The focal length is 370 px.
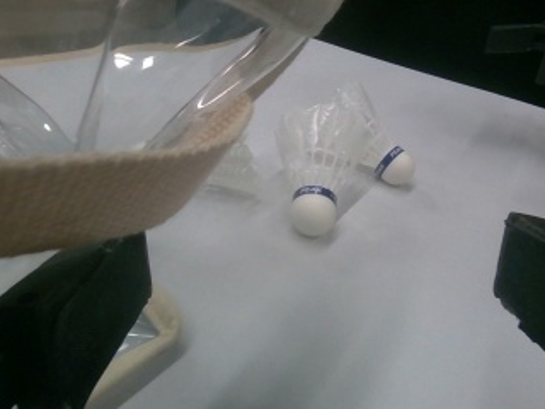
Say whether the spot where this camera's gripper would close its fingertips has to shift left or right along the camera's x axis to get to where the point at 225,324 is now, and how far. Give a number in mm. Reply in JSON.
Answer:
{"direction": "left", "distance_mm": 33}

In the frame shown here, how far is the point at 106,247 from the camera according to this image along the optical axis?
0.071 metres

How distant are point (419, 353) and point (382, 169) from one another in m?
0.140

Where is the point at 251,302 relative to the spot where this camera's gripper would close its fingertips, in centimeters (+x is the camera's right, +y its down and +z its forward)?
(-2.3, 3.8, 5.9)

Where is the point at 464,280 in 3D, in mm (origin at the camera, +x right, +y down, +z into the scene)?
(107, 42, 203)

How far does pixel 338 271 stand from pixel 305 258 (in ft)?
0.061

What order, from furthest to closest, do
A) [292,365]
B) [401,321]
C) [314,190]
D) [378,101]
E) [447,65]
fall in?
1. [447,65]
2. [378,101]
3. [314,190]
4. [401,321]
5. [292,365]

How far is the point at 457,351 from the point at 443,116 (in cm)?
31.6

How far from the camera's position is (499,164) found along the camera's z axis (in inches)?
12.97

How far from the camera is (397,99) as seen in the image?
43.7 centimetres

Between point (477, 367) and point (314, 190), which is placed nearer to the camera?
point (477, 367)

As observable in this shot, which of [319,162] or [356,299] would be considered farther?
[319,162]

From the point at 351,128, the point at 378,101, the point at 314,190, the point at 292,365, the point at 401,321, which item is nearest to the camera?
the point at 292,365

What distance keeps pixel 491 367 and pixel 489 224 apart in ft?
0.398

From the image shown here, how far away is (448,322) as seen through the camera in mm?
177

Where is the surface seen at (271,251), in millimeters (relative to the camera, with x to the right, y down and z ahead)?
(0, 26, 202)

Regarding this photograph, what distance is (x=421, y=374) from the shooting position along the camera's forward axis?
15.3cm

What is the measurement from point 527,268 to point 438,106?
1.333 ft

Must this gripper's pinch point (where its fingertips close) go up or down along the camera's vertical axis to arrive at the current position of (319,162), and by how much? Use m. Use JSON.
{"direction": "up", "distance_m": 0.032}

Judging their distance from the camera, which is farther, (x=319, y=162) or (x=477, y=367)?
(x=319, y=162)

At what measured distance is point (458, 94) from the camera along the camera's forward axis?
485 mm

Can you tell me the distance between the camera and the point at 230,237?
207 mm

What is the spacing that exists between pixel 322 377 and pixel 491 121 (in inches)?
15.43

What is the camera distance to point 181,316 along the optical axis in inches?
6.41

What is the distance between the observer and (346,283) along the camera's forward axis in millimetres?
190

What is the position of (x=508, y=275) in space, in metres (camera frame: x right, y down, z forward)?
(0.056, 0.017, 0.085)

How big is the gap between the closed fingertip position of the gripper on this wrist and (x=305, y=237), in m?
0.102
